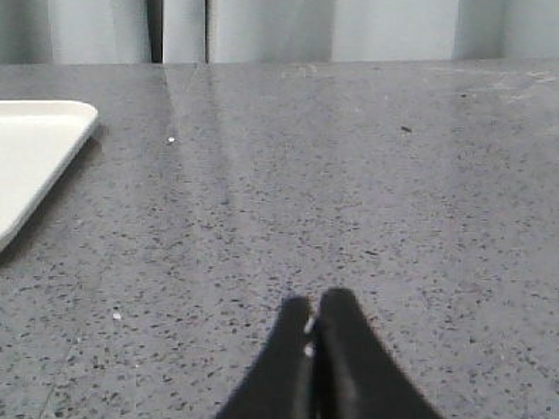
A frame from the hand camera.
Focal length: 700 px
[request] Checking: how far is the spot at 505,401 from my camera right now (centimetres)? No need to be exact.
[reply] 24 centimetres, roughly.
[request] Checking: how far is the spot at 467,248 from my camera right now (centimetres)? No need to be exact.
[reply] 33 centimetres, roughly.
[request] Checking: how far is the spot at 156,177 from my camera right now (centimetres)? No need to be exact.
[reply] 41 centimetres, roughly.
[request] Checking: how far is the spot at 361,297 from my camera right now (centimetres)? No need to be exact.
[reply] 30 centimetres, roughly.
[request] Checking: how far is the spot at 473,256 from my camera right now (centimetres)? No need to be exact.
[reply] 32 centimetres, roughly.
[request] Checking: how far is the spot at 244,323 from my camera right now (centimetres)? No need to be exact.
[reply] 28 centimetres, roughly.
